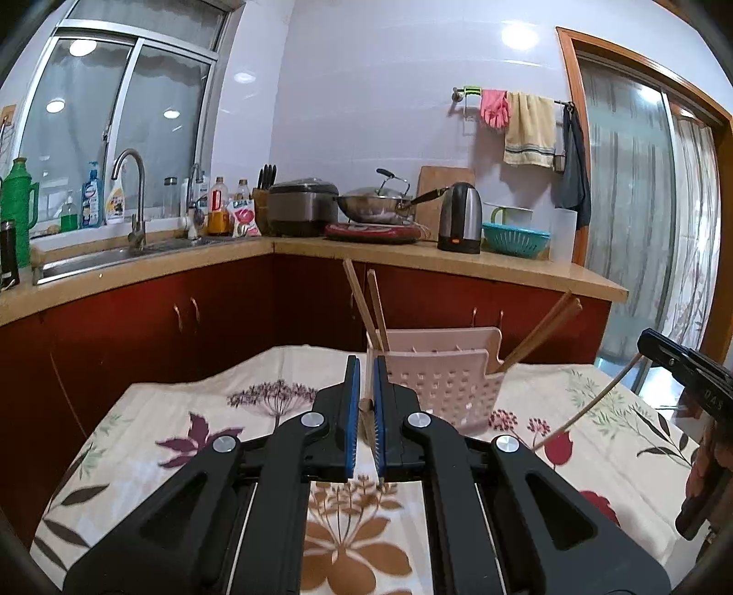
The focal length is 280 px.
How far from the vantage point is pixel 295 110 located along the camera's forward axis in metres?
1.39

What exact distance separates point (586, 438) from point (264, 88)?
2060 millimetres

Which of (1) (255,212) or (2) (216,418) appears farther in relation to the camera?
(1) (255,212)

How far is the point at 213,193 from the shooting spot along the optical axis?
3.457ft

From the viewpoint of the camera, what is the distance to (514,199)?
1084 mm

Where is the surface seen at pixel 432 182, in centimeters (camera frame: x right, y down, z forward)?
(29.5, -51.4, 118.5)

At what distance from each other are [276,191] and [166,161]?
0.71m

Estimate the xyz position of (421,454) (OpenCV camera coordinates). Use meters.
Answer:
(0.014, 0.042, 0.065)

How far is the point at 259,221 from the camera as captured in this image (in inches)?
45.16

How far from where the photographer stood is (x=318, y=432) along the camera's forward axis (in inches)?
2.78

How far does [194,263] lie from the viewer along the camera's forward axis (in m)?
0.64

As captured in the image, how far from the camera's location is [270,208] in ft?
3.46

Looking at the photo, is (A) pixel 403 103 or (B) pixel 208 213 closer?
(B) pixel 208 213

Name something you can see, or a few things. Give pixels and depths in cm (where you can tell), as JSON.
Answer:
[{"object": "wooden chopstick", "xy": [367, 414]}, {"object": "wooden counter", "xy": [458, 261], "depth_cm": 70.4}, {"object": "pink perforated utensil basket", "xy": [440, 385], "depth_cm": 30.8}]

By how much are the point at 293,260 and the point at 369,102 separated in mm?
975

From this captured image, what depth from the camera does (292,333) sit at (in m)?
1.01

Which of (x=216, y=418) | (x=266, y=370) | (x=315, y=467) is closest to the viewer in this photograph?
(x=315, y=467)

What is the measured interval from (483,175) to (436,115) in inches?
14.74
